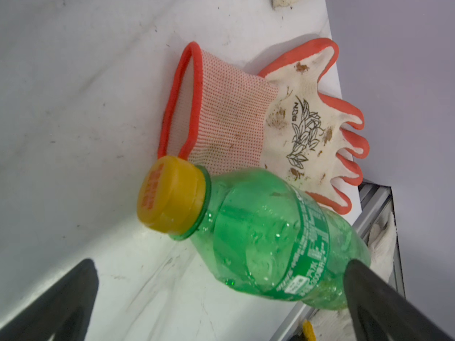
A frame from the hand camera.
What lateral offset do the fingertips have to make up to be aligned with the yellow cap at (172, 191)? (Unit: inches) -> It's 0.7 in left.
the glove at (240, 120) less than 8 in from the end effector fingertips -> Yes.
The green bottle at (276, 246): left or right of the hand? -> Looks like right.
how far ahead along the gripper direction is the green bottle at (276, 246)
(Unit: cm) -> About 1.6 cm along the axis.
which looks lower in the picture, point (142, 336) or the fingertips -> Point (142, 336) is lower in the picture.
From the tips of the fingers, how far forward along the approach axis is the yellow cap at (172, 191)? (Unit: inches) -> 0.6 in in the pointing direction.
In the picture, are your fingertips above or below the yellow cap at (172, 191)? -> The fingertips appear below the yellow cap at (172, 191) in the picture.
